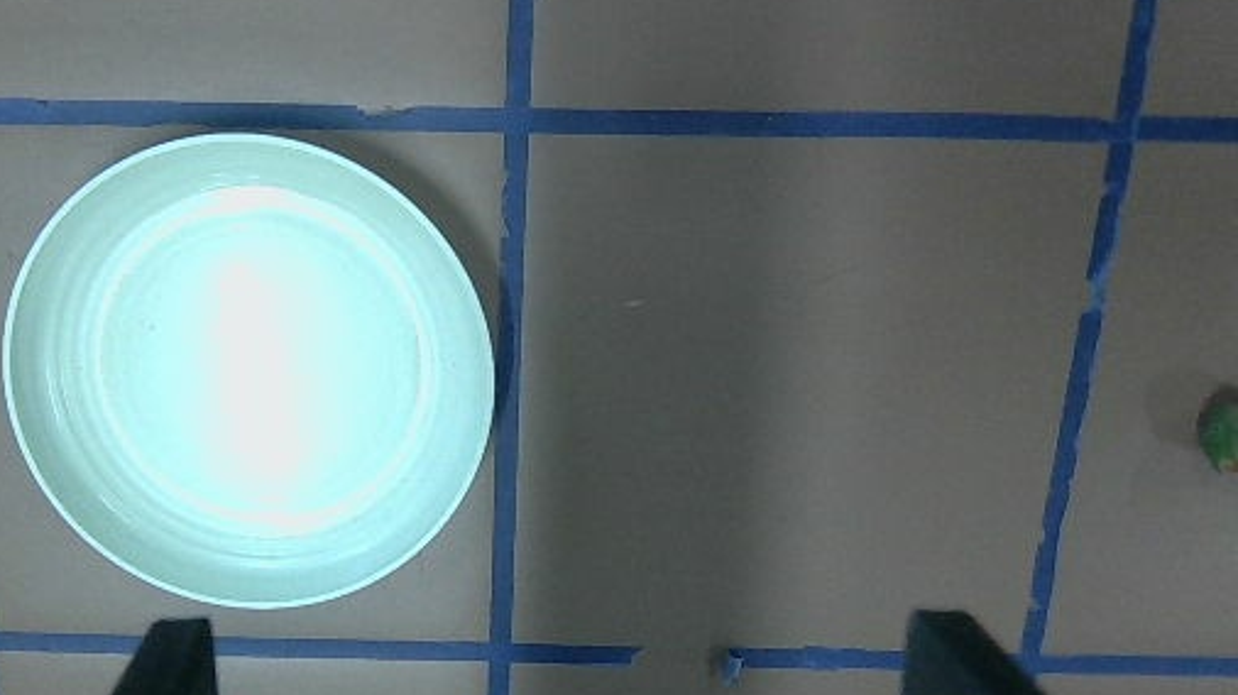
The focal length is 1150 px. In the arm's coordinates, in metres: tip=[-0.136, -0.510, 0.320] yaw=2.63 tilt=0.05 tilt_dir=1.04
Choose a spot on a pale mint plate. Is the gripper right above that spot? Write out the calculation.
Pale mint plate: at (250, 356)
Spot straight below the gripper: (520, 266)
Offset right in the picture ~ -0.112 m
Offset up in the picture ~ -0.035 m
Picture right, in the arm's axes = (cos(yaw), sin(yaw)) = (cos(2.63), sin(2.63)) = (-0.872, 0.490)
Picture up, in the arm's axes = (-sin(yaw), cos(yaw)) = (-0.490, -0.872)
Move = offset right * picture right + offset up * picture up = -0.112 * (-0.872, 0.490) + (-0.035) * (-0.490, -0.872) = (0.115, -0.024) m
Target = tip + move = (-0.136, -0.510) + (0.115, -0.024) = (-0.021, -0.534) m
Length of the move = sqrt(0.115**2 + (-0.024)**2) = 0.117 m
Lined up (within 0.02 m)? 0.117 >= 0.02, so no
